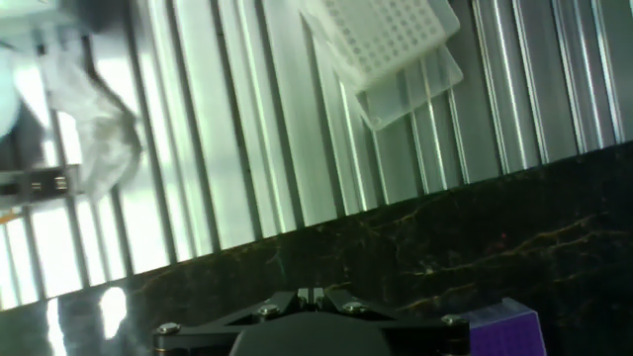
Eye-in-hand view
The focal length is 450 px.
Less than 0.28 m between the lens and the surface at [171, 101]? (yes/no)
no
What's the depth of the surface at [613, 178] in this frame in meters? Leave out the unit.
0.431
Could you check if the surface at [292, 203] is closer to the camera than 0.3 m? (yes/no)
no
